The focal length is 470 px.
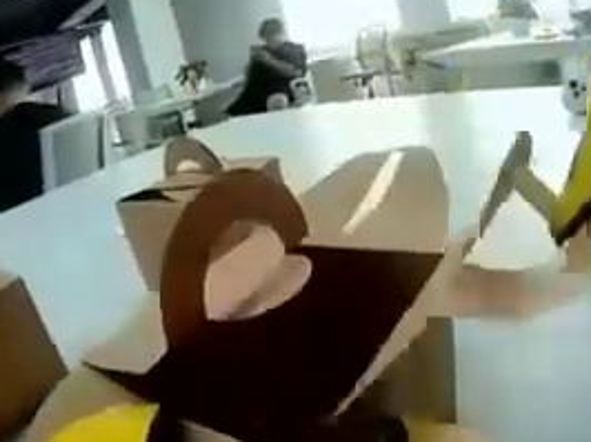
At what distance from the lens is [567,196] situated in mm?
91

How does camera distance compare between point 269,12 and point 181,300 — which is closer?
point 181,300

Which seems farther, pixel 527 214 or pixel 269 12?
pixel 269 12

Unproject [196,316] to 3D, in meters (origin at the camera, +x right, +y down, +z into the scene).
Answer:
(-0.027, 0.027, 0.127)

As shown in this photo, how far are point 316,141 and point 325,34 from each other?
4534 millimetres

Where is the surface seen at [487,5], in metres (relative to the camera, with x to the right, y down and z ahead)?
(1.788, -1.939, 3.714)

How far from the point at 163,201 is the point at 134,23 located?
5543 mm

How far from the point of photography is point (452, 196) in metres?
0.42

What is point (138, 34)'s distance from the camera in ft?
16.60

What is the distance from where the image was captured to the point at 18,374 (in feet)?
0.76

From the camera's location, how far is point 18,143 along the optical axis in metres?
1.51

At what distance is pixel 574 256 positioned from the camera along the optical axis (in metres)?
0.09

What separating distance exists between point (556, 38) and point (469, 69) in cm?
49.9

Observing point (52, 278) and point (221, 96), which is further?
point (221, 96)

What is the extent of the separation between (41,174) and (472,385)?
1.64m

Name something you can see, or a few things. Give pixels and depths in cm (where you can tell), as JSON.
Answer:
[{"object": "white table", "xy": [565, 367], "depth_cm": 19.2}, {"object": "paper box", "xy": [287, 367]}]

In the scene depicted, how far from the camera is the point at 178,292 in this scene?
125 mm

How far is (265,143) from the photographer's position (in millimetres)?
875
